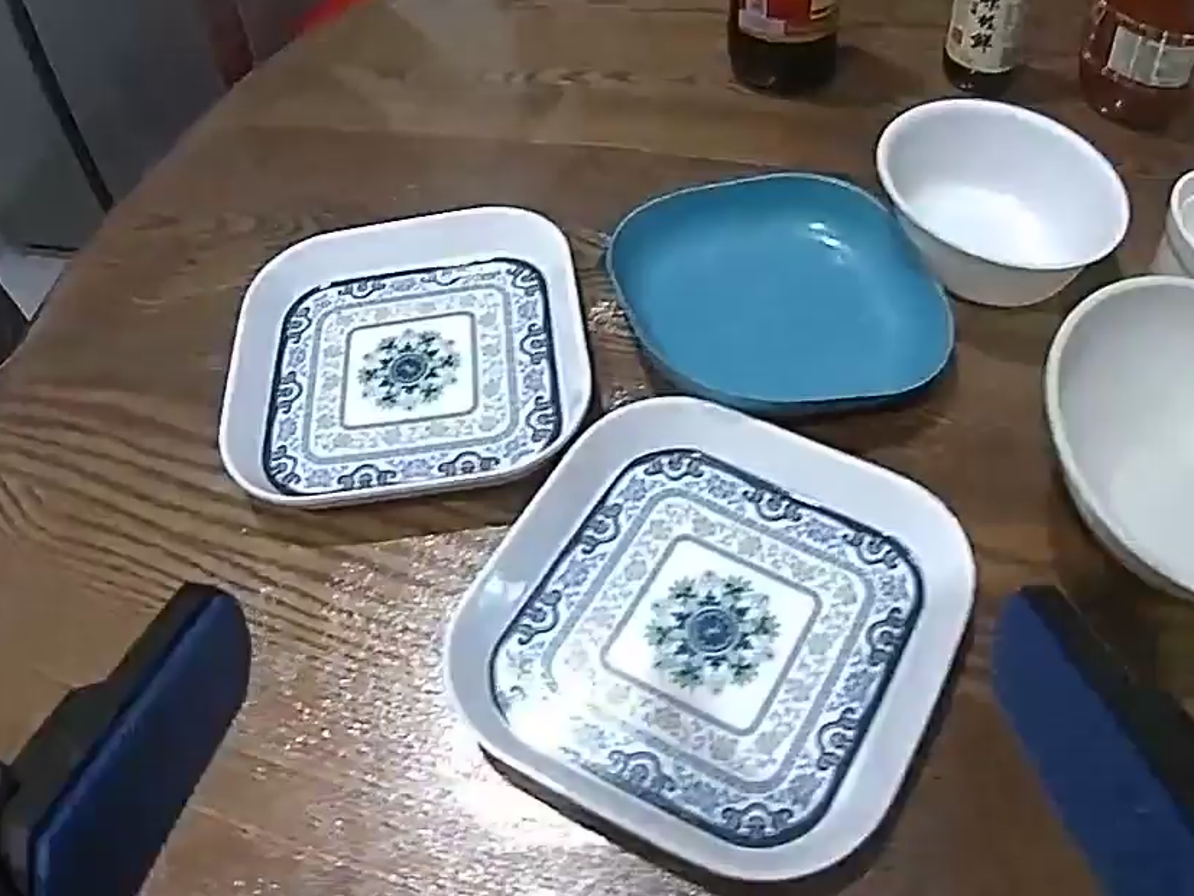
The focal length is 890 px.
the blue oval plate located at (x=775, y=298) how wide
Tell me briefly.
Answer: Approximately 12.9 cm.
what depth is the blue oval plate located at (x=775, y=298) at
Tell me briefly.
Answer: The depth is 37.8 cm.
